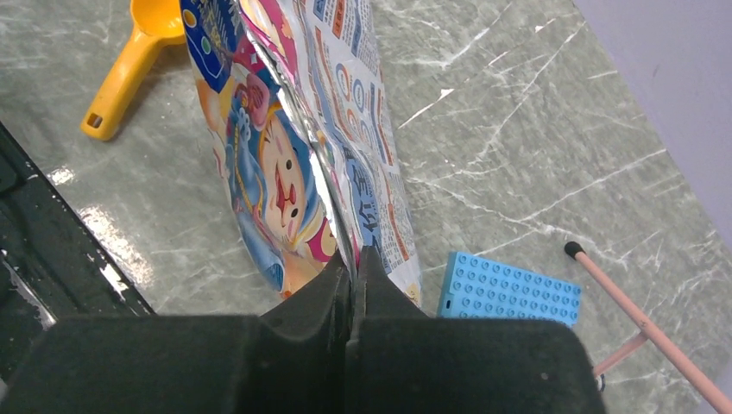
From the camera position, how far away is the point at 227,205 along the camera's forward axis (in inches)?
15.60

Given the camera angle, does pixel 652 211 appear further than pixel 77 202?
Yes

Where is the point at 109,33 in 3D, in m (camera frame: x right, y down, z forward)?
(-0.271, -0.177, 0.381)

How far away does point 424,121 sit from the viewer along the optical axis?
18.75 inches

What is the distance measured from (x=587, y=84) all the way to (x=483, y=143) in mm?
216

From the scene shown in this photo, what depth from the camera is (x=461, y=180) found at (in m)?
0.482

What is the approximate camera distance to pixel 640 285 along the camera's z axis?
0.552m

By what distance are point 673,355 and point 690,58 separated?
0.421 meters

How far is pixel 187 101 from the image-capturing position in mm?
396

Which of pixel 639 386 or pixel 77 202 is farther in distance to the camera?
pixel 639 386

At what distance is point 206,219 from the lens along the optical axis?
1.278 ft

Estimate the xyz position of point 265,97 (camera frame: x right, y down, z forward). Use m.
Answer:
(-0.061, -0.062, 0.213)

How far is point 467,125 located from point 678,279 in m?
0.421

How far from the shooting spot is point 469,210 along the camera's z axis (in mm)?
481

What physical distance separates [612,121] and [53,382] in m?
0.685

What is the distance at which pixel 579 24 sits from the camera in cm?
57.3

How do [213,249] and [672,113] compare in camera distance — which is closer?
[213,249]

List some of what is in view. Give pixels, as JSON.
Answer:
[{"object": "pouch", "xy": [293, 147]}]
